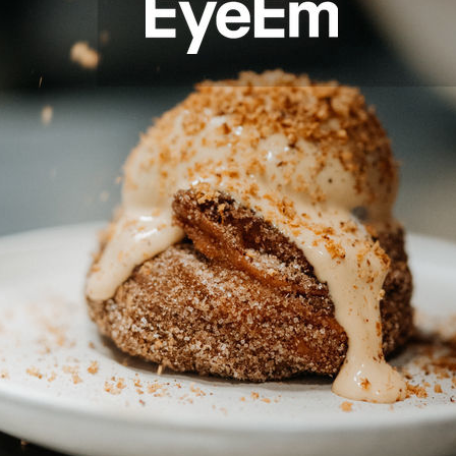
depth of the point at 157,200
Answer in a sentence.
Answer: The depth is 39.2 cm.
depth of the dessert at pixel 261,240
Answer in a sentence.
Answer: The depth is 36.9 cm.
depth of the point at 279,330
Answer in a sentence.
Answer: The depth is 36.0 cm.
